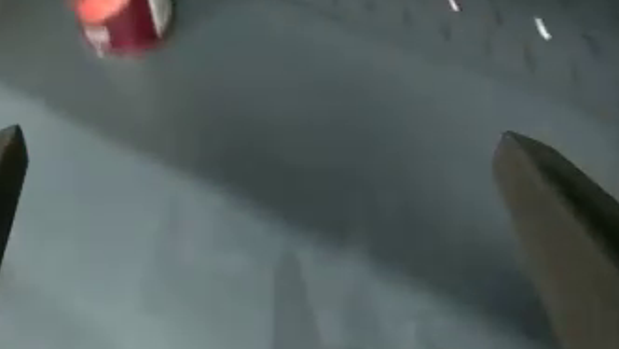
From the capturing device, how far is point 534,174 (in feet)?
0.380

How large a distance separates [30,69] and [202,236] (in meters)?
0.178

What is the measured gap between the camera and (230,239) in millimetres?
349

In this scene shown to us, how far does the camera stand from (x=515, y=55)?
1.230 feet

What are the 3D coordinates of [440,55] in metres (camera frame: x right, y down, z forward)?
(0.080, -0.075, 0.398)

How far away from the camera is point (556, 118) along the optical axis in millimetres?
391

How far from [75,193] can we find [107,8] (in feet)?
0.372

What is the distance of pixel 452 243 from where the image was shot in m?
0.354

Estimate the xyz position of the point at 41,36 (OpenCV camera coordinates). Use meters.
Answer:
(-0.192, -0.100, 0.415)

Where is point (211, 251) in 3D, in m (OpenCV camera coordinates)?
(-0.057, 0.044, 0.345)

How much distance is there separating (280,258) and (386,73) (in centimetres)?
14.6

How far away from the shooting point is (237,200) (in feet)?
1.182

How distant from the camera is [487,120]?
0.393m

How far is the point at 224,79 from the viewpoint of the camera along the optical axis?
40.0 centimetres

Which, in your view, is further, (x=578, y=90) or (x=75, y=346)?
(x=578, y=90)

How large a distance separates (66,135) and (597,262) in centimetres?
34.4

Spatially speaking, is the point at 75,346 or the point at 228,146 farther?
the point at 228,146

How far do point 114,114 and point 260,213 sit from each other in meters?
0.119

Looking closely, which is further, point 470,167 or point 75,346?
point 470,167

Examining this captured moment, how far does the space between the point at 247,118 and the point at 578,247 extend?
0.986 feet

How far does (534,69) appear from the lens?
0.379 m
